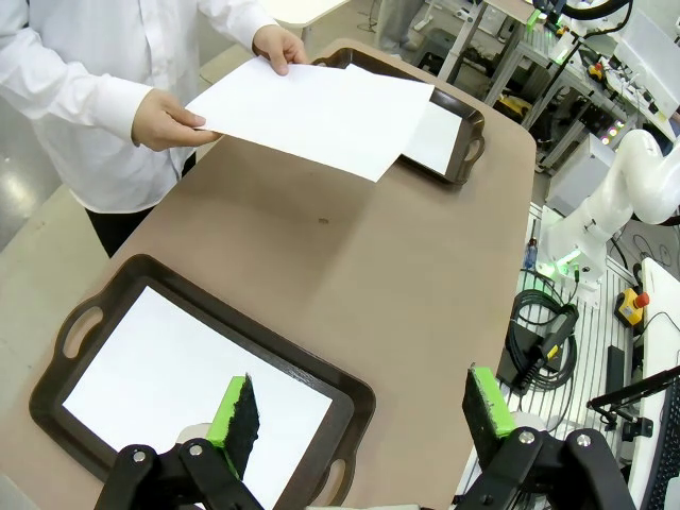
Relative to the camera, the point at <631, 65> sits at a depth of 161.7 cm.
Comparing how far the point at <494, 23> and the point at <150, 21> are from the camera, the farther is the point at <494, 23>.
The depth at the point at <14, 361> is 112.0 cm.
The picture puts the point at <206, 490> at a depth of 7.7 cm.
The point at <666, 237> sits 238.5 cm from the camera.
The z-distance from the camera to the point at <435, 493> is 45.1 cm.
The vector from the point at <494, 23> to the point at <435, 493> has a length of 378.5 cm.
